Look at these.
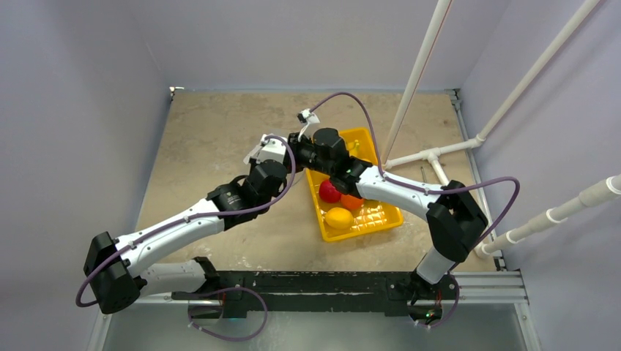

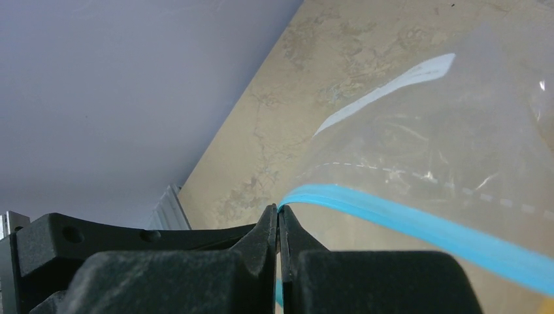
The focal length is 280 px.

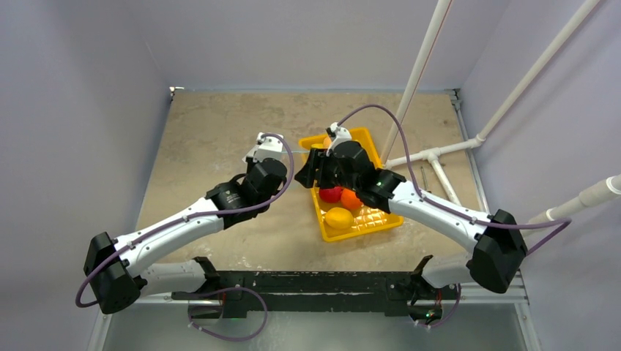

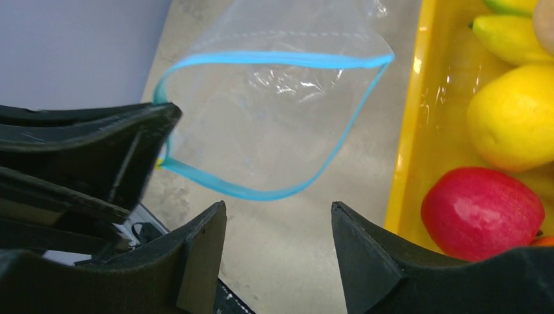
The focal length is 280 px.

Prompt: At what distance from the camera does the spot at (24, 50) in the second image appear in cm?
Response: 40.8

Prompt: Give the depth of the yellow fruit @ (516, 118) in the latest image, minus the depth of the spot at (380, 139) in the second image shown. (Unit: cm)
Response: -17.2

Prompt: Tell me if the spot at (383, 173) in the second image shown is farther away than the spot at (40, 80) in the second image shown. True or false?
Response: false

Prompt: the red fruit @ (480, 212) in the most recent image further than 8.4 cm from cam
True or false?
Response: true

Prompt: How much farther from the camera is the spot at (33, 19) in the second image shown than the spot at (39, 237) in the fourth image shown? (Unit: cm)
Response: 26.7

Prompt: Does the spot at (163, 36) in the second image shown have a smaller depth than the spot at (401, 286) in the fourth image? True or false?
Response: false

